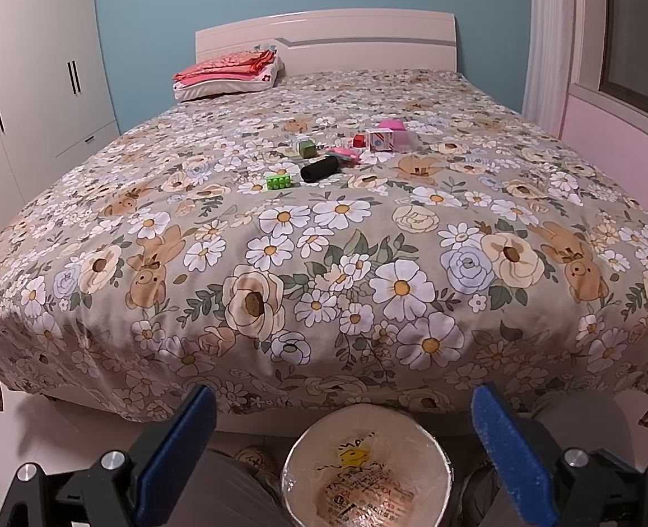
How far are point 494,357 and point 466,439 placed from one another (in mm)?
441

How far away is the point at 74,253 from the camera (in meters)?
0.500

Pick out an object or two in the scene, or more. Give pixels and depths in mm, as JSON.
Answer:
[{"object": "pink box", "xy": [392, 126], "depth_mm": 769}, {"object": "green toy brick", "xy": [278, 181], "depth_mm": 612}, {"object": "small round trash bin", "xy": [366, 489], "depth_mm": 630}, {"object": "black cylinder", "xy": [318, 169], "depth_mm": 629}, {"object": "small red block", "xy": [359, 140], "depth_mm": 764}]

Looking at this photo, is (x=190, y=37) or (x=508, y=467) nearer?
(x=508, y=467)

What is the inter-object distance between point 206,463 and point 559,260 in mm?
520

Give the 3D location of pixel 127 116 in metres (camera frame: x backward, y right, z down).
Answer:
(-2.393, -1.676, -1.286)

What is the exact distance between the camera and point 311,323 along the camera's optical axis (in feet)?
1.342

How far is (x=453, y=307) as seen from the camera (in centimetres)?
38.0

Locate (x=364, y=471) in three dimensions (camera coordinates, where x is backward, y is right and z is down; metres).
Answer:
(-0.642, 0.083, 0.447)

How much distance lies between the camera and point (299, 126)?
963 millimetres

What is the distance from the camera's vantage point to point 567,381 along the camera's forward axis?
1.305 ft

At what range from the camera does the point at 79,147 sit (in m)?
2.003

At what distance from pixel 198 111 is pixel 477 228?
1570 millimetres

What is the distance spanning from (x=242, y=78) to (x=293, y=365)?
1.867 m

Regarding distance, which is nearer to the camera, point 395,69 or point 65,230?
point 65,230

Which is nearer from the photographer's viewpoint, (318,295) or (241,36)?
(318,295)

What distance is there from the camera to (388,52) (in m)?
1.957

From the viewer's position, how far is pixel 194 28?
1.966 metres
